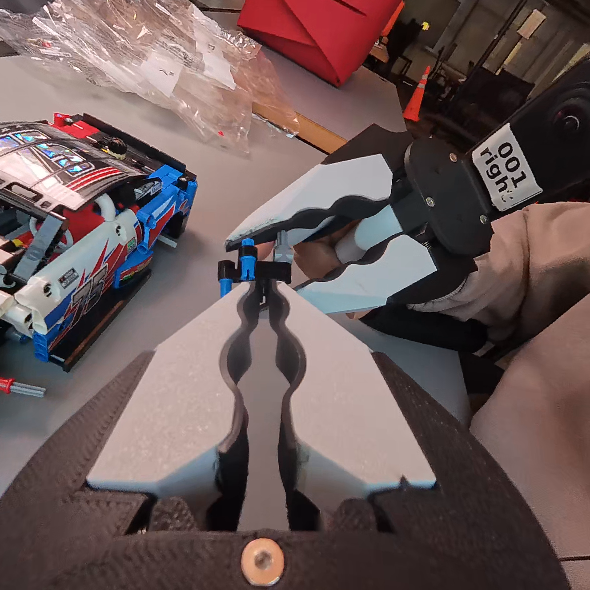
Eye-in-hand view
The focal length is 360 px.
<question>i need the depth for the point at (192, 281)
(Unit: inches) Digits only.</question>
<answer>10.9</answer>
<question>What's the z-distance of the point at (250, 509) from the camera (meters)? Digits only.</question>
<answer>0.177</answer>
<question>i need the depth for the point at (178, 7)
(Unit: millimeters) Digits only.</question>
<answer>506</answer>
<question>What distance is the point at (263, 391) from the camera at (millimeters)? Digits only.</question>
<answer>234</answer>
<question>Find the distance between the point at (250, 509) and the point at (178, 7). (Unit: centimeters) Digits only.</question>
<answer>61.9</answer>
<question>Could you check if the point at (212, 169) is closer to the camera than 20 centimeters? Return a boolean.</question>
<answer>False</answer>
